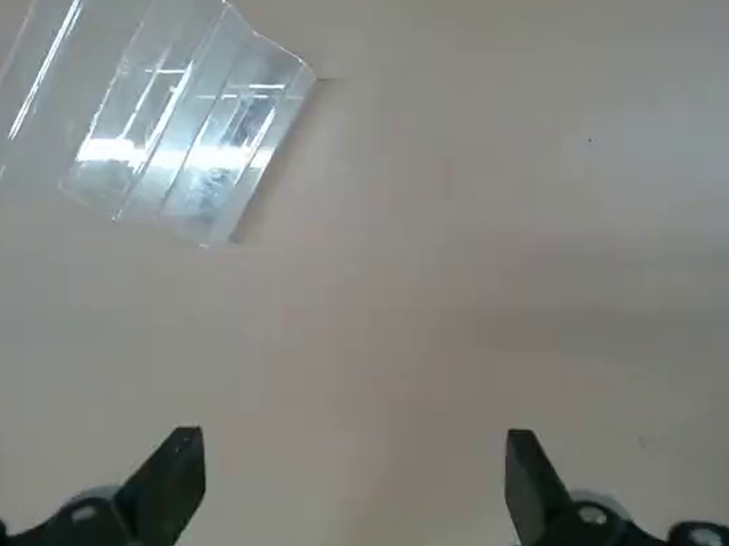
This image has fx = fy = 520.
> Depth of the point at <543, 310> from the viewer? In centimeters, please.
64.0 centimeters
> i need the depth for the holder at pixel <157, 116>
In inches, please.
24.0 inches
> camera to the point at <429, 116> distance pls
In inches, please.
24.2 inches
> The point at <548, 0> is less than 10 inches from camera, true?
no
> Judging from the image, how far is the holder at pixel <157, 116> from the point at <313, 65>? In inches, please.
7.6 inches
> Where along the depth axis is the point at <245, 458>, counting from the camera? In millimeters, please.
696 millimeters
